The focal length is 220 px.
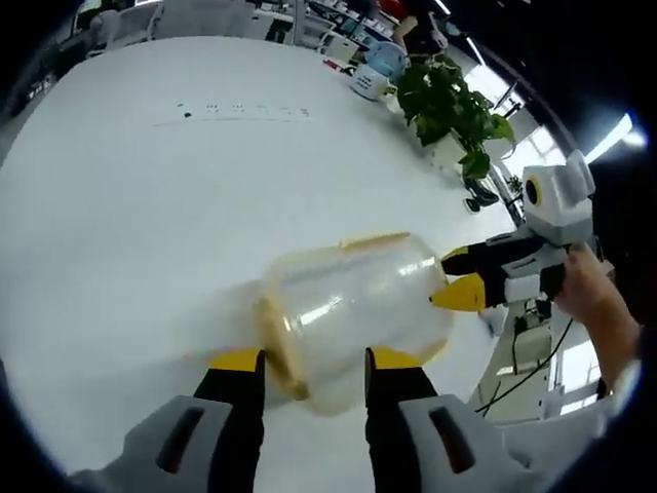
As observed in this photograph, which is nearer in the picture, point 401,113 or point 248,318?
point 248,318

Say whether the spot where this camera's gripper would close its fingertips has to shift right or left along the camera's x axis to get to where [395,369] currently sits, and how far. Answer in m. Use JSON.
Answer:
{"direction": "right", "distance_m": 0.035}

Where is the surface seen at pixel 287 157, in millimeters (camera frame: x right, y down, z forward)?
(-48, -121, 269)

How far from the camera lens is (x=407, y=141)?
1.671 ft

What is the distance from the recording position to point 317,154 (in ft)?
0.984

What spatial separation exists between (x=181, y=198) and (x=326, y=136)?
10.10 inches

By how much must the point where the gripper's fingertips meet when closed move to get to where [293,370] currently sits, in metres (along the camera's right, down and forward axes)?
(-0.016, 0.021, -0.011)

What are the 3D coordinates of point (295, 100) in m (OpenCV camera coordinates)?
(-0.057, -0.290, 0.349)

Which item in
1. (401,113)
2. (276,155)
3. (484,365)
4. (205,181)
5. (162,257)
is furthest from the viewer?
(401,113)

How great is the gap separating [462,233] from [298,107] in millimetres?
448

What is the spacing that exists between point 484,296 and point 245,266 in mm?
207

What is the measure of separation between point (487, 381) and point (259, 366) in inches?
100.62

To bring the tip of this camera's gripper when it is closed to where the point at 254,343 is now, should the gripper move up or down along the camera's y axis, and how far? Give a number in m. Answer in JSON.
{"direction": "down", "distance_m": 0.028}

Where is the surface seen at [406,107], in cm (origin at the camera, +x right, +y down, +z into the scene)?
(23.5, -40.8, 49.7)

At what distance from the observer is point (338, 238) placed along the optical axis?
25.0cm

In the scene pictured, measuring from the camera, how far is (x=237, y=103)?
0.274 metres

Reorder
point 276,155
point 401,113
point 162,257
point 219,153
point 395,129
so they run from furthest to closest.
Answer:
point 401,113
point 395,129
point 276,155
point 219,153
point 162,257

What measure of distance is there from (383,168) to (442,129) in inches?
9.67

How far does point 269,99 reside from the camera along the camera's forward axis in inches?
12.42

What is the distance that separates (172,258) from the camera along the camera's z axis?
0.511ft

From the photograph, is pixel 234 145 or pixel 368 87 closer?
pixel 234 145

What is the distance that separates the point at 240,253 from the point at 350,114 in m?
0.408

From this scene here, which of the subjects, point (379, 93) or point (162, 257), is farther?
point (379, 93)

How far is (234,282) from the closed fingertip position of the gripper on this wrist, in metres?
0.094

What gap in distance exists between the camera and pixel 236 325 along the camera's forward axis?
162 mm

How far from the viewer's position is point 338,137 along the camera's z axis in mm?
349

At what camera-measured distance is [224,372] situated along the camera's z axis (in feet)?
0.240
